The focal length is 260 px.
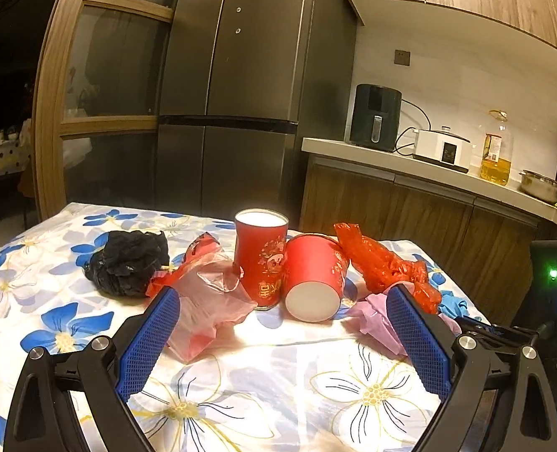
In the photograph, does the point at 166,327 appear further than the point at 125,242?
No

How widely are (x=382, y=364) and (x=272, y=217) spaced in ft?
0.574

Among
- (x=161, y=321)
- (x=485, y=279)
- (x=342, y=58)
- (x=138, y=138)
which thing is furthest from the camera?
(x=138, y=138)

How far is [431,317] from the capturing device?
81 millimetres

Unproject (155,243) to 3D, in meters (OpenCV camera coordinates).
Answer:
(-0.112, 0.017, 0.217)

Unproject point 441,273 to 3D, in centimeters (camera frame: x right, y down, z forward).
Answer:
(28.7, 8.6, 38.5)

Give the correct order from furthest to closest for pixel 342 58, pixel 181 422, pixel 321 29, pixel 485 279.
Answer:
pixel 342 58 > pixel 321 29 > pixel 485 279 > pixel 181 422

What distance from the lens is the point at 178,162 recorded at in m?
1.047

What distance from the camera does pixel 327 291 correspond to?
0.221 metres

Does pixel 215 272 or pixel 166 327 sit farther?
pixel 215 272

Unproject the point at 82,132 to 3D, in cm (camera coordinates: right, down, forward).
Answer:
(-81.1, -38.0, 78.6)

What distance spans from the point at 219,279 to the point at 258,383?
0.085 m

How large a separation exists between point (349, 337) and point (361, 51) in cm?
146.4

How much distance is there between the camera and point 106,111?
0.904 metres

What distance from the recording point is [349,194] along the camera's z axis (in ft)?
2.852

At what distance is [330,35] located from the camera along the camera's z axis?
83.2cm

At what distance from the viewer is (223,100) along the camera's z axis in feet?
2.792

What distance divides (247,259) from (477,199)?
798mm

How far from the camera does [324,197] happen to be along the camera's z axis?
0.919m

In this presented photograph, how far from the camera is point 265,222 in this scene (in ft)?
0.798

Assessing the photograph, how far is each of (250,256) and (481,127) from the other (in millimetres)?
1388

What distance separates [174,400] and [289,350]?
104 millimetres

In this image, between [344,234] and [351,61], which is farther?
[351,61]
